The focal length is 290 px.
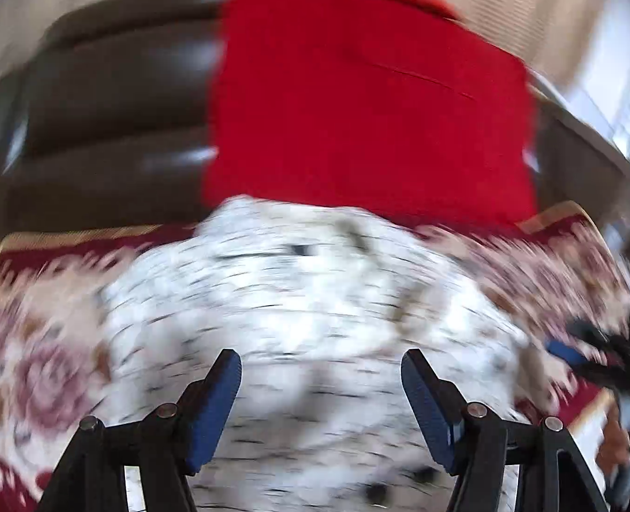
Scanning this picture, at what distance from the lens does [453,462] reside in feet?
0.193

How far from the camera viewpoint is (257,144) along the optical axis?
48.4 cm

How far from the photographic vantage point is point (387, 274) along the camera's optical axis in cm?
38.2

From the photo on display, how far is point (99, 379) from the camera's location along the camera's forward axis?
0.823ft

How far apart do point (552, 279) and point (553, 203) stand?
17.63 inches

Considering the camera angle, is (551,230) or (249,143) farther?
(551,230)

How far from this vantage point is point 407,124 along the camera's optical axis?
1.858ft

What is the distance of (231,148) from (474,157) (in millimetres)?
590

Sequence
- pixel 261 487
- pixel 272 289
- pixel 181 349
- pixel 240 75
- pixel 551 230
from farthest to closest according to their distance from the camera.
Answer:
1. pixel 551 230
2. pixel 240 75
3. pixel 272 289
4. pixel 181 349
5. pixel 261 487

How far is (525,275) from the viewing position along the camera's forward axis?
538 mm

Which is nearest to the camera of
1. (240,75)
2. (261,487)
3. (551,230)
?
(261,487)

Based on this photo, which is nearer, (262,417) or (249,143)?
(262,417)

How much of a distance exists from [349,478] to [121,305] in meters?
0.302

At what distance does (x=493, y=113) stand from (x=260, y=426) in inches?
34.64

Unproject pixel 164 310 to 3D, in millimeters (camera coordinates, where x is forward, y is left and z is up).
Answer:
(280, 167, -58)

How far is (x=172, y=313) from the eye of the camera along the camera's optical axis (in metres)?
0.282

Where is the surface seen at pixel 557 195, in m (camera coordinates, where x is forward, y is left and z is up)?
(0.783, -0.924, 0.257)

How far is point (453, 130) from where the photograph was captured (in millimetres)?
598

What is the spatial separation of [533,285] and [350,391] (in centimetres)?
54.0

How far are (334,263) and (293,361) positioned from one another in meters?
0.157

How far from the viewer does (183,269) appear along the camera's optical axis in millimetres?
313

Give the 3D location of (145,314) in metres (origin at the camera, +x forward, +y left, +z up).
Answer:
(0.271, 0.188, -0.062)
